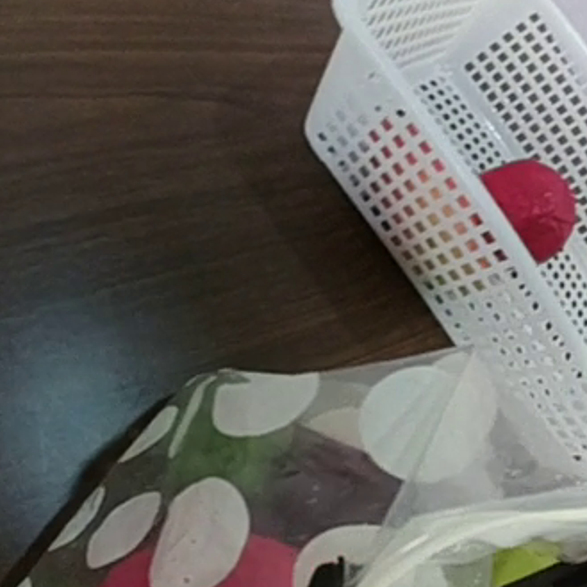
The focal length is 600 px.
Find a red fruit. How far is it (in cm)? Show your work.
Location: (529, 190)
Edge pixels: (512, 163), (564, 242)
Size in pixels = √((564 − 512)² + (242 − 163)²) = 95 px
Actual size ≈ 5.9 cm
Depth = focal length × actual size ÷ size in pixels = 600 × 5.9 ÷ 95 = 37.3 cm
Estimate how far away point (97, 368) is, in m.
0.241
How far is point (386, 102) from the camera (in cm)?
27.9
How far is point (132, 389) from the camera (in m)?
0.247
